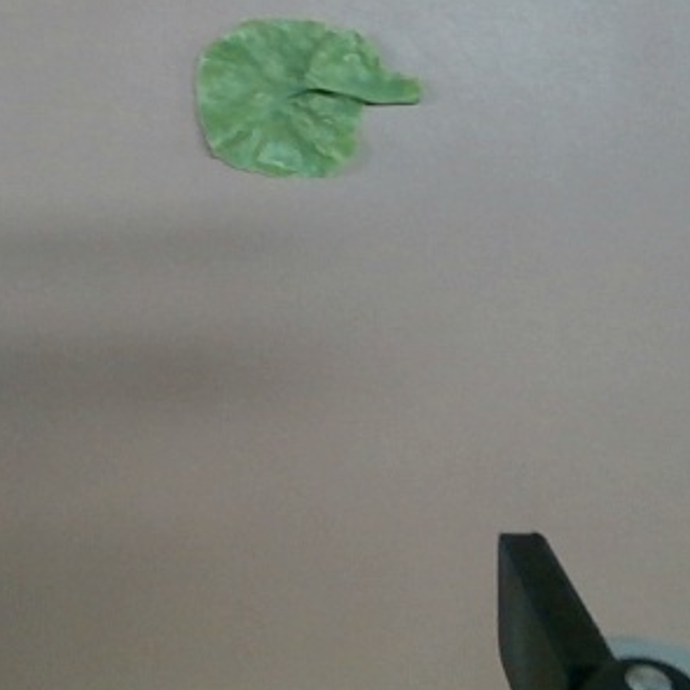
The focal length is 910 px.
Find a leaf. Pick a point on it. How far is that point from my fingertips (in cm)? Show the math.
Where the fingertips would meet: pixel (234, 548), depth ~ 16.4 cm
Leaf: pixel (284, 87), depth ~ 59.8 cm
Forward = object depth - fingertip depth = 59.8 - 16.4 = 43.4 cm
Right of the fingertips ~ 0.5 cm
Down from the fingertips ~ -14.6 cm
Distance = sqrt(forward**2 + right**2 + down**2) = sqrt(43.4**2 + 0.5**2 + (-14.6)**2) = 45.8 cm
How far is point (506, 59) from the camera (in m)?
0.593
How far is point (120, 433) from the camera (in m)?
0.629
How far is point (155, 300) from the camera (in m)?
0.618
